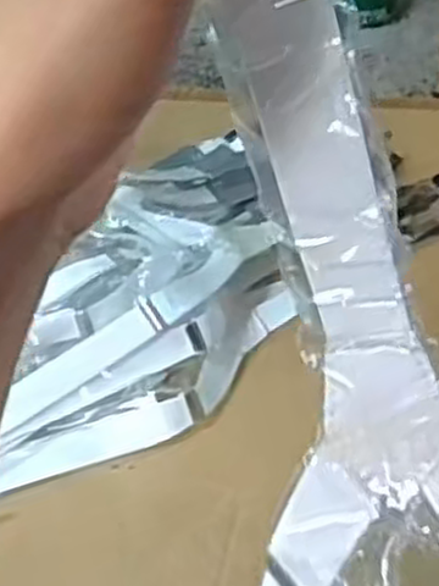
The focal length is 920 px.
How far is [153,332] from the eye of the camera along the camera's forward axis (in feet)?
2.252

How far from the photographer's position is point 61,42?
159 millimetres

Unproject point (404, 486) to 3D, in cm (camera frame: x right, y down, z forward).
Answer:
(5.7, 5.8, 29.3)

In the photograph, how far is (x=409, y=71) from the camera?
103.7 cm

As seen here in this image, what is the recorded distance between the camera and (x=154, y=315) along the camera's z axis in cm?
68.7

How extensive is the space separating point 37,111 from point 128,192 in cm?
57.0

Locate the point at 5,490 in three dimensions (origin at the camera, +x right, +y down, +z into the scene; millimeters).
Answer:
(-147, 133, 667)

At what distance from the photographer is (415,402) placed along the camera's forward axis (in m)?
0.281

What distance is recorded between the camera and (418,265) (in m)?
0.832

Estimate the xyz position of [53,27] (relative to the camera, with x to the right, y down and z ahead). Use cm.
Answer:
(-2.9, -4.7, 15.8)

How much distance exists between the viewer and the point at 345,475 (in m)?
0.296

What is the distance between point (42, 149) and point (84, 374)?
530mm

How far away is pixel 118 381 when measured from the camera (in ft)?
2.248

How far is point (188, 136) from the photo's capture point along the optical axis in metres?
0.992
